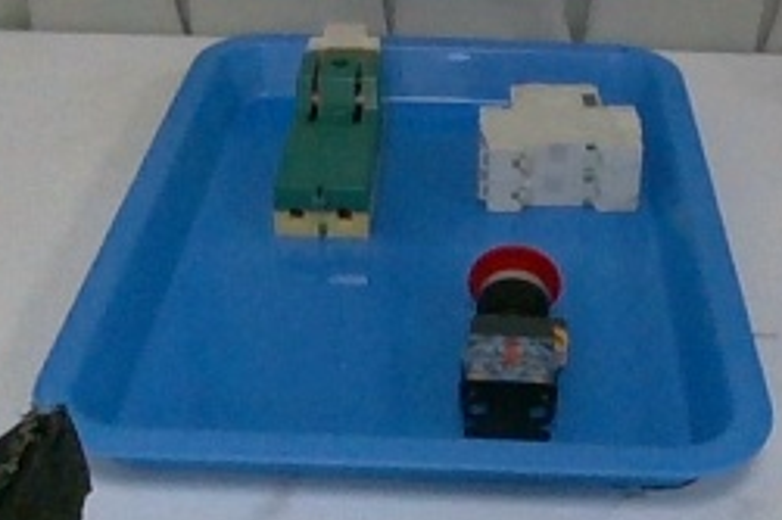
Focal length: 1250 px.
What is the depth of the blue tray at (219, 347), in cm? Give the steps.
True span: about 26.1 cm
Edges: (103, 246), (732, 271)
Span in pixels = sqrt((732 - 103)^2 + (271 - 246)^2) = 629 px
Depth = focal length * true span / span in pixels = 1250 * 26.1 / 629 = 51.9 cm
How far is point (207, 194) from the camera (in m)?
0.611
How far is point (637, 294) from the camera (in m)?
0.549
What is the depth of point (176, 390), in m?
0.490
